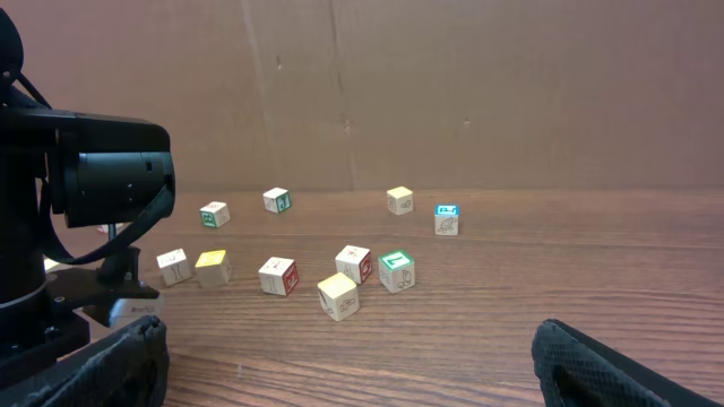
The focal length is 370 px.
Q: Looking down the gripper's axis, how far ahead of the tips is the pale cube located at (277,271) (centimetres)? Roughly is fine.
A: 26 cm.
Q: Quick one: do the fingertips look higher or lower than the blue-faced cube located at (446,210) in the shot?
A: Lower.
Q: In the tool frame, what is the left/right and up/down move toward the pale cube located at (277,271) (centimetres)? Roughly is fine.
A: 9 cm left, 16 cm down.
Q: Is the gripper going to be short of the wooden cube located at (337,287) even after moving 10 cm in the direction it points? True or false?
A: True.
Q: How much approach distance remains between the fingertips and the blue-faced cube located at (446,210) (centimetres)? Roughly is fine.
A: 36 cm.
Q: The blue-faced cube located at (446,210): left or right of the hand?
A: Right.
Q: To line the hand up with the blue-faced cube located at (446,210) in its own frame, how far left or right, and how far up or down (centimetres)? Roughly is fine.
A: 11 cm right, 14 cm down.
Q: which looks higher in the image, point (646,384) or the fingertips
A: The fingertips.
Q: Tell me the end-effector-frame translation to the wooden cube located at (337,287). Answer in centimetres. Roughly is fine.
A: 2 cm left, 16 cm down, 22 cm forward.
